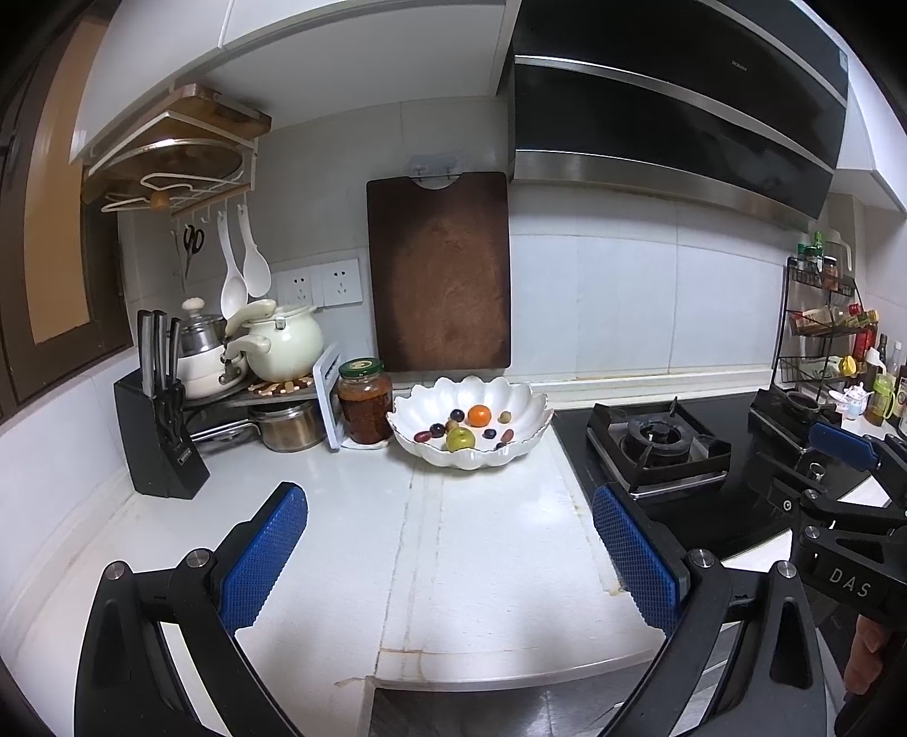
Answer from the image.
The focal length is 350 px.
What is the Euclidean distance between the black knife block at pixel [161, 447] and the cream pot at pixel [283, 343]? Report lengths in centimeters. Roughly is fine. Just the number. 29
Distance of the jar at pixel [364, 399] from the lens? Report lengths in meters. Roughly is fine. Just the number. 0.59
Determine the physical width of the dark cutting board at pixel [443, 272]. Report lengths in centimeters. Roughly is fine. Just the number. 26
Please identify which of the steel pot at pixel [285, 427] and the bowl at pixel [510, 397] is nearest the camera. steel pot
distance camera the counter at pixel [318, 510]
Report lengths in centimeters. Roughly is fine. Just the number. 46
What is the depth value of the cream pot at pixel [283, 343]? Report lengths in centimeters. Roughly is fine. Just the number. 56
